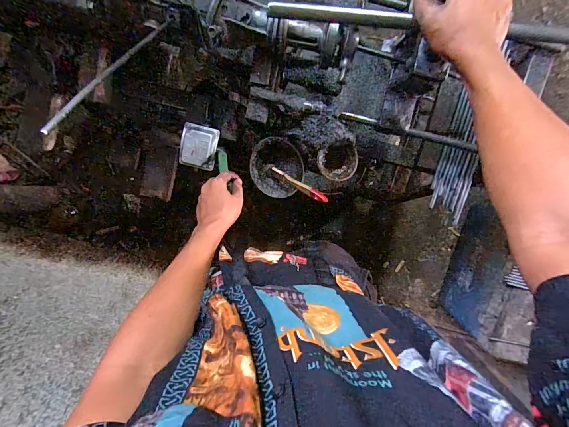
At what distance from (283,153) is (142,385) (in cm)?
50.1

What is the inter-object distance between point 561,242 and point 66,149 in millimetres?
1492

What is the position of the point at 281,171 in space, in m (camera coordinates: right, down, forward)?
(-0.006, -0.090, 0.682)

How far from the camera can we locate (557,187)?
245 millimetres

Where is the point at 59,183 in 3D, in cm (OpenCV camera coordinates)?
(-89.3, -12.0, 126.2)

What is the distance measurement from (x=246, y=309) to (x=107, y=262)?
1.051 m

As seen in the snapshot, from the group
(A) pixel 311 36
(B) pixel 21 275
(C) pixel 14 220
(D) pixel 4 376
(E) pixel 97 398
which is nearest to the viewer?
(E) pixel 97 398

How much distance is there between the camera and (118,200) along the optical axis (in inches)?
50.72

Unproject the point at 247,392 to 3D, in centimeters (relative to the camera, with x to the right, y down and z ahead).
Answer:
(-2.8, 13.2, 23.5)

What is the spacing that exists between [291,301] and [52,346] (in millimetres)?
682

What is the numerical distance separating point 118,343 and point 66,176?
1.206 m

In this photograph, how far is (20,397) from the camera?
0.585 meters

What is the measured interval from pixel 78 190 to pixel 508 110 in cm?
142.8

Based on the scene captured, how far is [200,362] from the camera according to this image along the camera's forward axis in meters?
0.316

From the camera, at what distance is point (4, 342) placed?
2.273ft

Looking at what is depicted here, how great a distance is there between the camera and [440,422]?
20.8cm

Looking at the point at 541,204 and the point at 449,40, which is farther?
the point at 449,40

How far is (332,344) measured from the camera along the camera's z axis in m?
0.300

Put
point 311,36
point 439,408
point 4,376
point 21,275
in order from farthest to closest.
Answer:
1. point 21,275
2. point 4,376
3. point 311,36
4. point 439,408

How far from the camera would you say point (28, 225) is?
1191 millimetres

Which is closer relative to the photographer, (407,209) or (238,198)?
(238,198)

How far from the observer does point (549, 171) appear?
253 millimetres

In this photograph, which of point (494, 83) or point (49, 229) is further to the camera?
point (49, 229)
